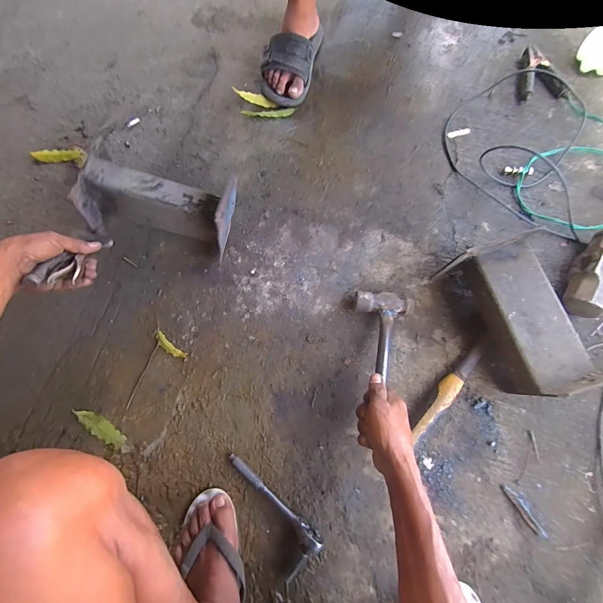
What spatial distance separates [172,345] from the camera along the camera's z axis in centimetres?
57.1

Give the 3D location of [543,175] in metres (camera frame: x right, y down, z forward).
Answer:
(0.480, -0.250, 0.607)

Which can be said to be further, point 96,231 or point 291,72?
point 291,72

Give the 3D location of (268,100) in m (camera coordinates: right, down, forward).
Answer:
(-0.074, -0.452, 0.689)

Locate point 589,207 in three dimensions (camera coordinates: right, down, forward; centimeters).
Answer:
(56.5, -18.4, 60.0)

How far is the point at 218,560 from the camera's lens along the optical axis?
44.0 cm

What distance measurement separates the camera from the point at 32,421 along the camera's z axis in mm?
545

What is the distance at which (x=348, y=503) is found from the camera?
1.624ft

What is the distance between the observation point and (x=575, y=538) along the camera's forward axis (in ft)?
1.52

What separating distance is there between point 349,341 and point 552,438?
366 millimetres

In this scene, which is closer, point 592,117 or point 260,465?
point 260,465

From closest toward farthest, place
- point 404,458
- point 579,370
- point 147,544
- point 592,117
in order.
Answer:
point 147,544 → point 404,458 → point 579,370 → point 592,117

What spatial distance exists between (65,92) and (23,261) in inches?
22.48

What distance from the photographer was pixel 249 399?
54.6cm

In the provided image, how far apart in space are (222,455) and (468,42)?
3.343 feet

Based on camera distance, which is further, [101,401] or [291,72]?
[291,72]

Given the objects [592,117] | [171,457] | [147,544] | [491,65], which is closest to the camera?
[147,544]

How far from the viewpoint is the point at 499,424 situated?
50.6 centimetres

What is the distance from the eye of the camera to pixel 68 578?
205mm

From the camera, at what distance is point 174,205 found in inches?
20.01

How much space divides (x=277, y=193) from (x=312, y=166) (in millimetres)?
99

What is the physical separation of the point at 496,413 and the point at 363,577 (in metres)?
0.33

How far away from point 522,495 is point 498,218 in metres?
0.49
